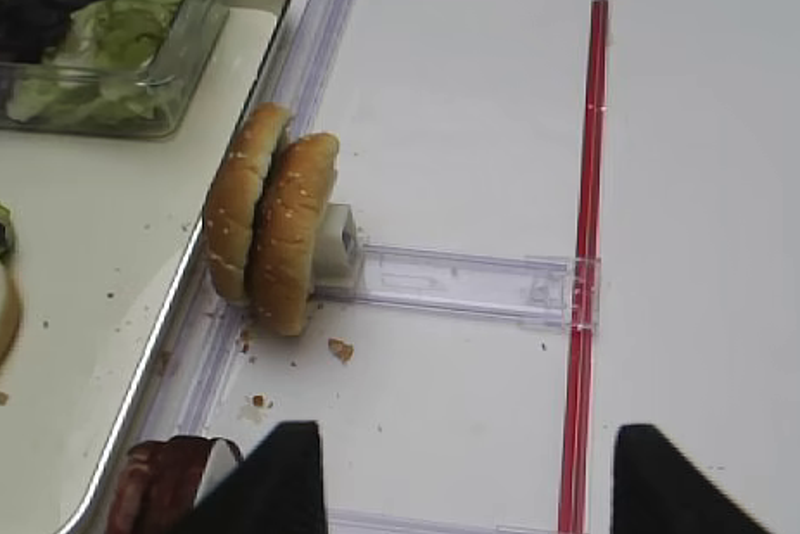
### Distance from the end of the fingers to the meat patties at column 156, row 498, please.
19.8 cm

